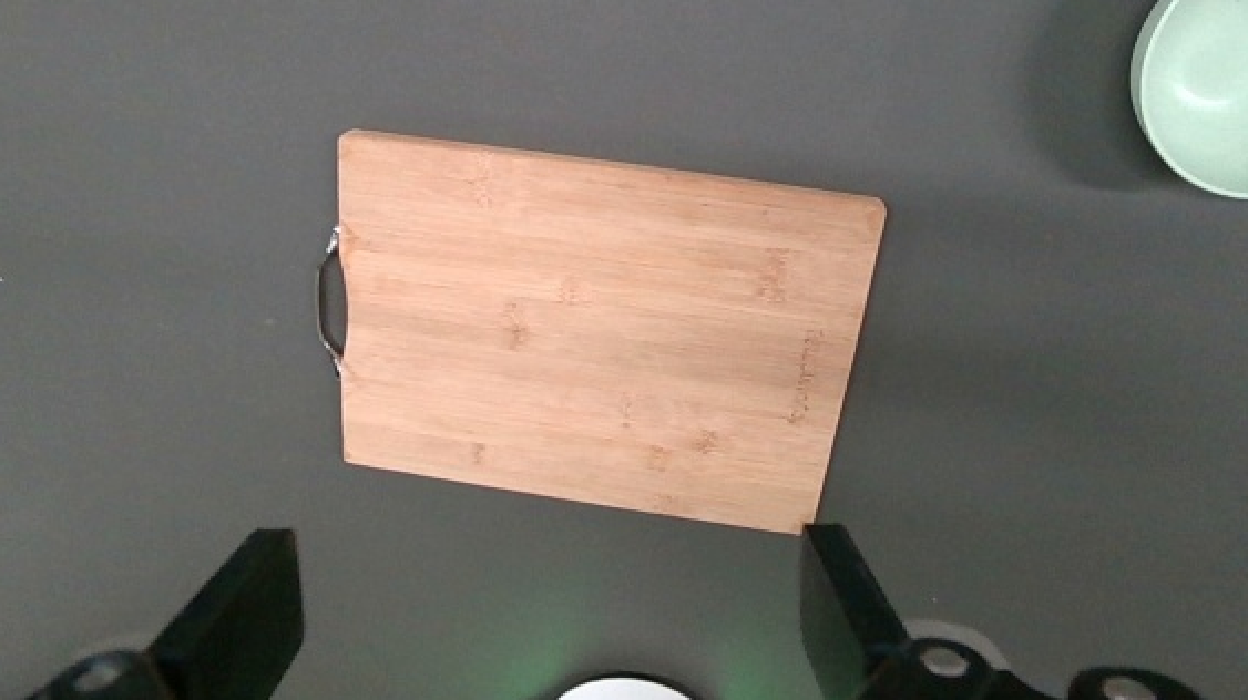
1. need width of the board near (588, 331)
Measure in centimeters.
32.6 cm.
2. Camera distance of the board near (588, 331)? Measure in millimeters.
549 mm.
